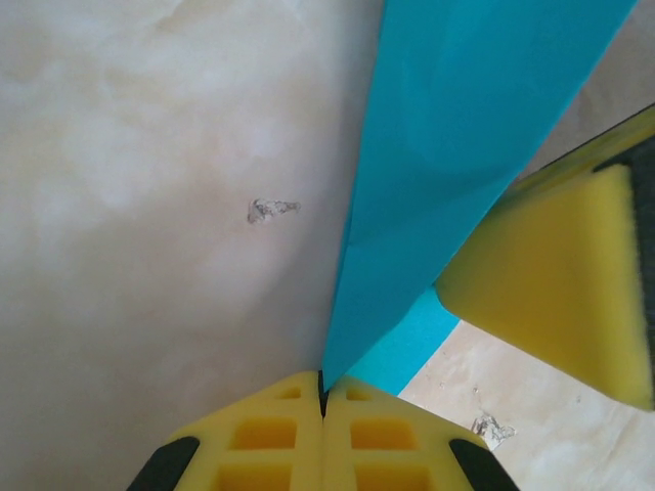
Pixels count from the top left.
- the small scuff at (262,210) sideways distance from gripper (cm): left: 1.5
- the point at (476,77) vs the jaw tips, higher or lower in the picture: higher
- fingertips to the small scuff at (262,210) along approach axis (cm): 1.9
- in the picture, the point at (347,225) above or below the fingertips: above
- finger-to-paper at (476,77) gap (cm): 8.0
